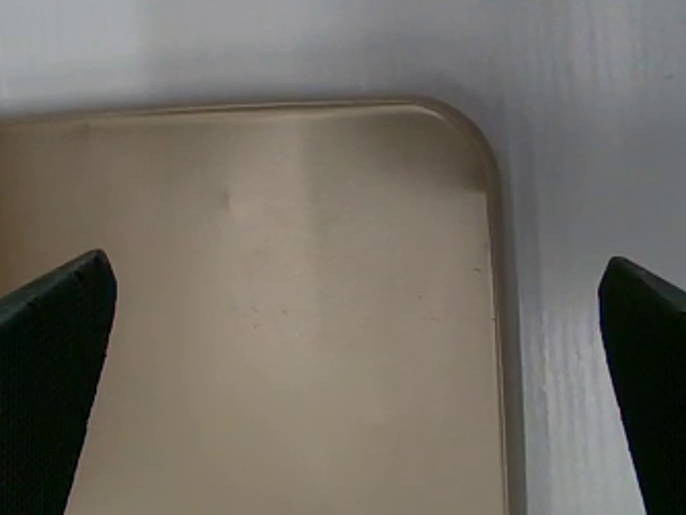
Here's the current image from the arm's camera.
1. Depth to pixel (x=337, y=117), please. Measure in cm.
approximately 21.2 cm
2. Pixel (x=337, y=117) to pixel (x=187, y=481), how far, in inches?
approximately 5.1 in
